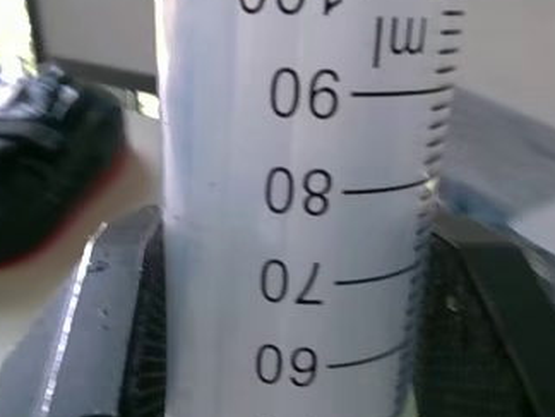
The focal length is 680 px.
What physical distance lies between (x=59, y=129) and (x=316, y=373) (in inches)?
19.12

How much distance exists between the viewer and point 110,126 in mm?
598

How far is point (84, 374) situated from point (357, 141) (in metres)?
0.04

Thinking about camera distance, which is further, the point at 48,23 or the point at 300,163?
the point at 48,23

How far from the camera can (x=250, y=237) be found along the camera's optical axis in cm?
7.8

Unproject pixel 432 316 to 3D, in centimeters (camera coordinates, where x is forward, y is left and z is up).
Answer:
(8.8, -1.9, -1.3)

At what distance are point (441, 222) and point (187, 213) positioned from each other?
0.03 meters

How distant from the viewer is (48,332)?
2.67 inches

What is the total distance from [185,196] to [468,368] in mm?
37

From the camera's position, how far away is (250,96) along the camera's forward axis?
7.2cm

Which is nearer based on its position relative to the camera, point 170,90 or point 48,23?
point 170,90

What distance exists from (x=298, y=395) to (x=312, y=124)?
0.03m

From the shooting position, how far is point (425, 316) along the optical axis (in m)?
0.09

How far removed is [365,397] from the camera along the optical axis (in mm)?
87

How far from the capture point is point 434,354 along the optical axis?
87mm

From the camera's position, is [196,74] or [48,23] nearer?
[196,74]

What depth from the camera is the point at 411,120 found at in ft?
0.25

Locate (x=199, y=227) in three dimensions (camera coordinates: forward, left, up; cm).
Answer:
(8.1, 0.9, -0.2)

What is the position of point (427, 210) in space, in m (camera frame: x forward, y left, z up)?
(0.086, -0.018, 0.000)

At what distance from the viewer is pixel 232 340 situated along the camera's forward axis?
82 millimetres
